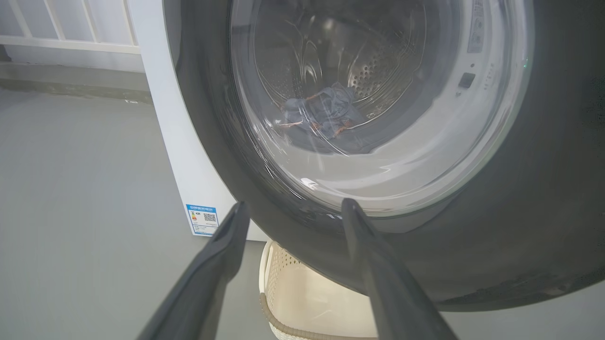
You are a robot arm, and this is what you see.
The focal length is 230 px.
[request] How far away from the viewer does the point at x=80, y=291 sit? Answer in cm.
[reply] 44.3 centimetres
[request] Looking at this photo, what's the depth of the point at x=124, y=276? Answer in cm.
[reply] 48.0 centimetres
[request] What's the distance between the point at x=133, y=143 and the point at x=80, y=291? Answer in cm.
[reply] 54.6 centimetres
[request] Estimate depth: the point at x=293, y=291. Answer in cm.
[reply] 51.2 centimetres
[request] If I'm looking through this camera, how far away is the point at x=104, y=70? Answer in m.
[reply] 1.076 metres
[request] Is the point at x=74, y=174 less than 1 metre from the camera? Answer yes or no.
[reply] yes
